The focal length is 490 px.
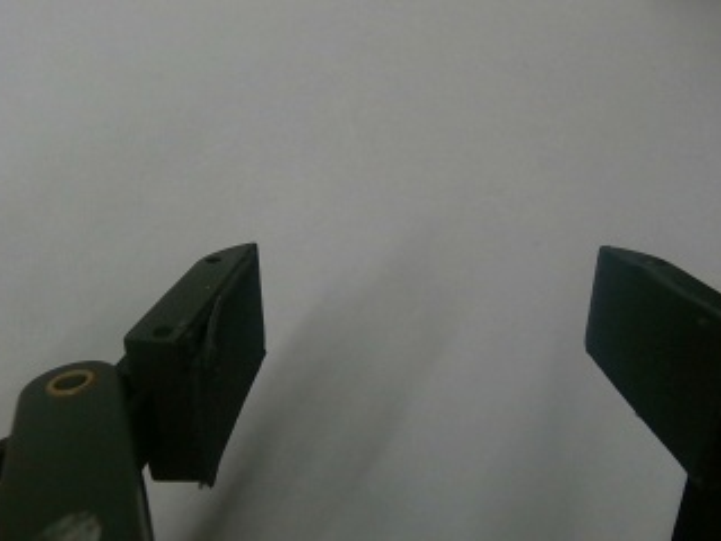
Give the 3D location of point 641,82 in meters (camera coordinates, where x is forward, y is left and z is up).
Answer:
(0.199, -0.117, 0.079)

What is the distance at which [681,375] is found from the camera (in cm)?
7.5

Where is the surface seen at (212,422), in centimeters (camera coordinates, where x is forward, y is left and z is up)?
(7.5, 2.2, -2.3)

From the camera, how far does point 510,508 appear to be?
0.127 meters

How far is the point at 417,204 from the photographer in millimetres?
159

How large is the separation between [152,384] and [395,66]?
15.1cm

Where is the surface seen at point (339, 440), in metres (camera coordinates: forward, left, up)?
(0.128, 0.005, -0.044)

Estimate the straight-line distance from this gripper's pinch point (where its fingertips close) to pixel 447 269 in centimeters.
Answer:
4.2

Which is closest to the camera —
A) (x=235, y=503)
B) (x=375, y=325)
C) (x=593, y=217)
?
(x=235, y=503)

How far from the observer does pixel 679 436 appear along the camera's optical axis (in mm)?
75

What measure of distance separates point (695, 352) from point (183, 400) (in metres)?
0.076

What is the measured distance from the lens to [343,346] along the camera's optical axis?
137mm

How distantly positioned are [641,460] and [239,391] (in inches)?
4.68

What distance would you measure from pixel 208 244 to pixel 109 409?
8.6 centimetres

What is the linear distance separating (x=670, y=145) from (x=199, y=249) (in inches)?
7.08

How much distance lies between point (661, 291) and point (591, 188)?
0.104 metres

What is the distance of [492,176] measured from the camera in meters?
0.168

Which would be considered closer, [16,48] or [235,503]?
[235,503]

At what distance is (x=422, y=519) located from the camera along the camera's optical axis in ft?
0.405

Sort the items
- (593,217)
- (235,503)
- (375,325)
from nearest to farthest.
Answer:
(235,503), (375,325), (593,217)

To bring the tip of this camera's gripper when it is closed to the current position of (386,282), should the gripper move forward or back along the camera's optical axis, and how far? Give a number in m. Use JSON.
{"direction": "forward", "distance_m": 0.035}

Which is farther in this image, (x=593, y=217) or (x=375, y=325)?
(x=593, y=217)

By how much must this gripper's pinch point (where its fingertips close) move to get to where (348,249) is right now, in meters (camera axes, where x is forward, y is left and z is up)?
(0.038, 0.017, 0.009)

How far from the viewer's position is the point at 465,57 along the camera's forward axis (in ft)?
0.617

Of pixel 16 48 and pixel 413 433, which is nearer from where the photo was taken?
pixel 413 433

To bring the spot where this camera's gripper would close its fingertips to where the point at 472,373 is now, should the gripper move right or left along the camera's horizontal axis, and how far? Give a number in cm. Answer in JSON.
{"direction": "right", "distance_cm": 1.9}

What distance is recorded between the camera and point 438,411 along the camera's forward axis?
13.4 cm
